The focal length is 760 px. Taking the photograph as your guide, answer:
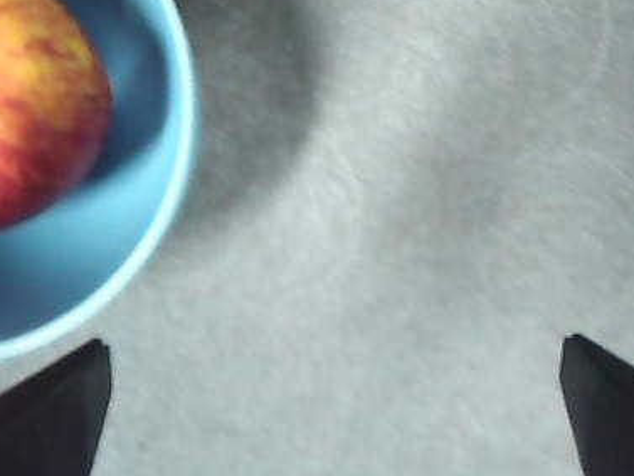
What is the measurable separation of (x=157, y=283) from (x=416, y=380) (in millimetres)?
84

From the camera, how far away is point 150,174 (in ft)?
0.746

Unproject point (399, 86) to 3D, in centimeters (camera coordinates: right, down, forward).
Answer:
(2.5, -4.5, 22.4)

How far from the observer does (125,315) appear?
9.43 inches

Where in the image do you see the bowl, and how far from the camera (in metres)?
(147,150), 0.229 metres

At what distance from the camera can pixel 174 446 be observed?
0.789ft

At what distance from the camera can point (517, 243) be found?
223 mm

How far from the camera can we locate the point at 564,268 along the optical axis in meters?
0.222

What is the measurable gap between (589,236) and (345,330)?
77 mm

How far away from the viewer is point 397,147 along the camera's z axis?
225 millimetres

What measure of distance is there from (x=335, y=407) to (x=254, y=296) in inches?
1.63

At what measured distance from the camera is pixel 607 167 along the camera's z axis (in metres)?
0.218

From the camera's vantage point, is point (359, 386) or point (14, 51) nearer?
point (14, 51)

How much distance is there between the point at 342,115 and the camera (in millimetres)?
227

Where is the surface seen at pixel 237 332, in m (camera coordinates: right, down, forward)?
(-0.024, 0.029, 0.236)

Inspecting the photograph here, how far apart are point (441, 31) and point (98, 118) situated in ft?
0.333

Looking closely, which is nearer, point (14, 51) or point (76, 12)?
point (14, 51)

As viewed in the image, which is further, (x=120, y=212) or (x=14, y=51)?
(x=120, y=212)
